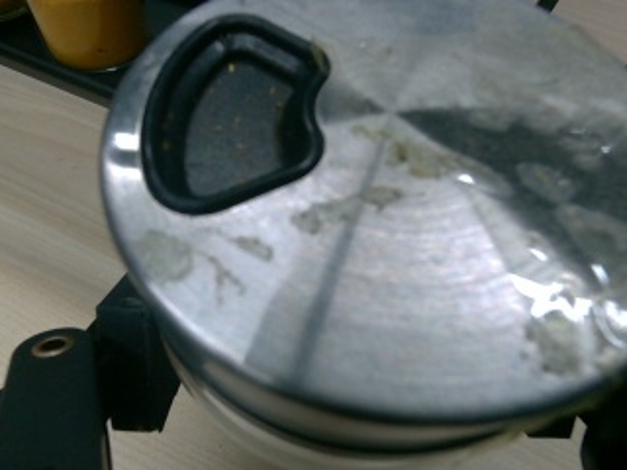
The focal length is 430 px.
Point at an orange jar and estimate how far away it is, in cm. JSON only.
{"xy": [95, 30], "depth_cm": 22.2}
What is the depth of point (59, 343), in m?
0.080
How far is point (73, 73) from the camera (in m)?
0.252
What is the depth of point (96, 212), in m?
0.236
